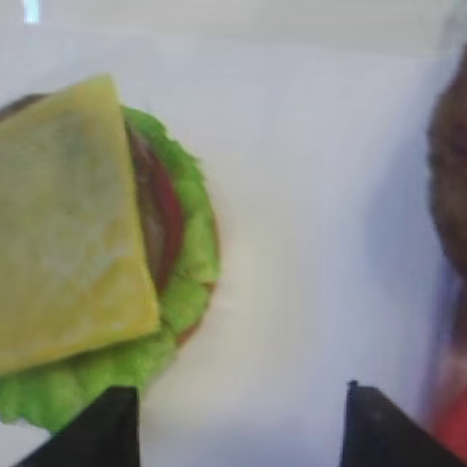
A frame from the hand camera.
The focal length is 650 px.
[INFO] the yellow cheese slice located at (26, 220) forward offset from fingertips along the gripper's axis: 10 cm
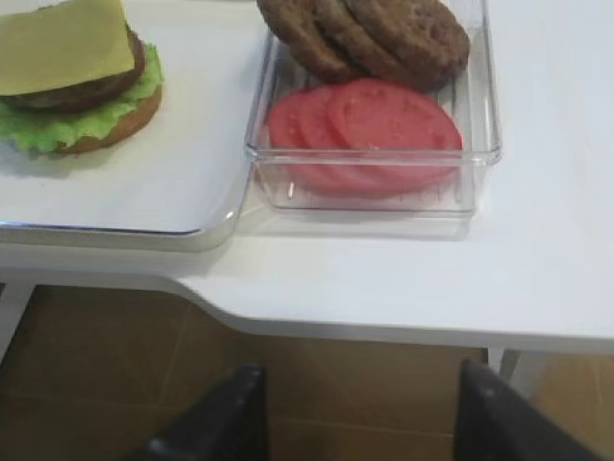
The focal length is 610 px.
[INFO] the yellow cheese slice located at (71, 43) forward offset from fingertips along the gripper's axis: 30 cm
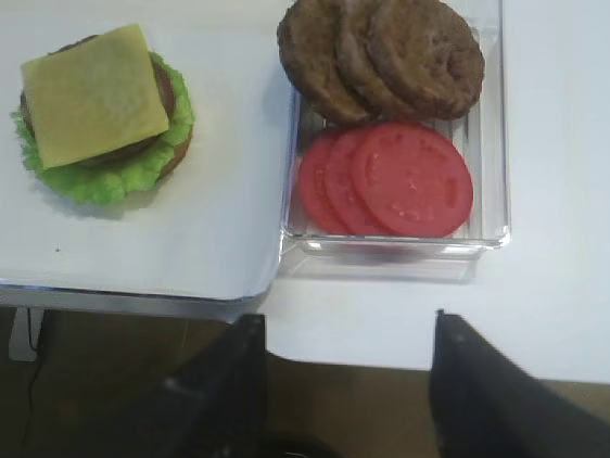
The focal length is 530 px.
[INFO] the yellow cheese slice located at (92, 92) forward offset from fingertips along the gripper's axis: 25 cm
